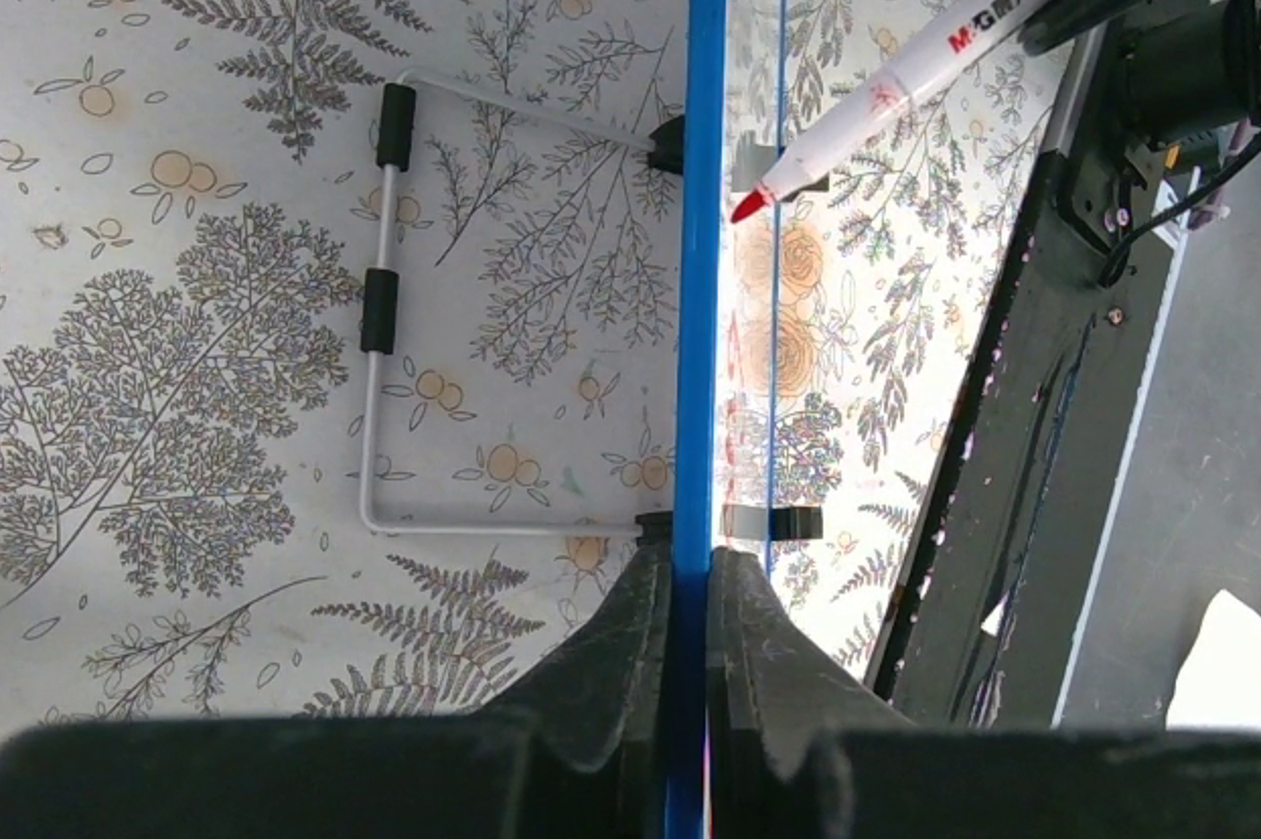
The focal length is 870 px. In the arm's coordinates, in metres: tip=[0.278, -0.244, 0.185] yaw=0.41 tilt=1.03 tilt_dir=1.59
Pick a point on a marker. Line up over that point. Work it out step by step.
Marker: pixel (957, 25)
Spot straight below the gripper: (441, 533)
Offset right in the image ≈ 0.028 m
Offset up in the image ≈ 0.089 m
Image right, in the arm's axes = (cos(yaw), sin(yaw)) = (cos(0.41), sin(0.41)) = (0.917, 0.399)
Image up, in the arm's axes = (-sin(yaw), cos(yaw)) = (-0.399, 0.917)
Move = offset right × image right + offset up × image up = 0.028 × (0.917, 0.399) + 0.089 × (-0.399, 0.917) = (-0.010, 0.093) m
Target = tip + move = (0.278, -0.244) + (-0.010, 0.093) = (0.268, -0.151) m
Distance to move = √((-0.010)² + 0.093²) = 0.094 m
Lined up already (within 0.02 m)? 0.094 ≥ 0.02, so no
